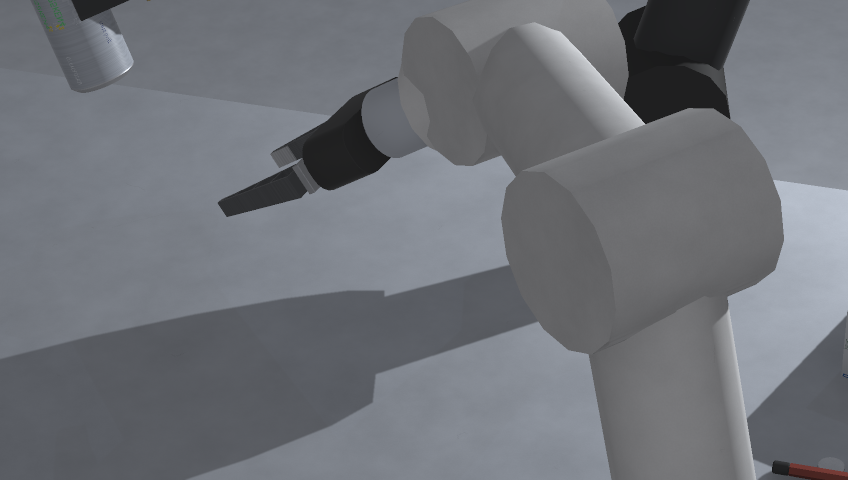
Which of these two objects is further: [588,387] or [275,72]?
[275,72]

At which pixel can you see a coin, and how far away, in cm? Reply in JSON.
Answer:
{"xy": [831, 464], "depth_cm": 153.5}

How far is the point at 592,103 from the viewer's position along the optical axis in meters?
1.246

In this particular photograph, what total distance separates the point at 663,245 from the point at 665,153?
0.174 feet

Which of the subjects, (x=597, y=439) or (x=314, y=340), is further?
(x=314, y=340)

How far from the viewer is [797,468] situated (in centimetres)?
152.3

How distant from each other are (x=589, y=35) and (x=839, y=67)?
2.352m

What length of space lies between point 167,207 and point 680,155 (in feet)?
2.599

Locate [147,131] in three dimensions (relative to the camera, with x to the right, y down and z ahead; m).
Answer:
(-0.248, -0.097, 1.952)

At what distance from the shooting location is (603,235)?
43.31 inches

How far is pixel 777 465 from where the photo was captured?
1.526m

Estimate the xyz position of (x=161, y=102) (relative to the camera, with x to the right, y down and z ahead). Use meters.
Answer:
(-0.241, -0.126, 1.995)

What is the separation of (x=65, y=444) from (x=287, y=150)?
0.272 meters

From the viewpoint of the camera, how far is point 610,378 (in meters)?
1.171

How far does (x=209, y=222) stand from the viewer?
1.825m

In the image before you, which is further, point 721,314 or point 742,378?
point 742,378

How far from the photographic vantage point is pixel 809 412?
5.211ft

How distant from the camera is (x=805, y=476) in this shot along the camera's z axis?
1.522m
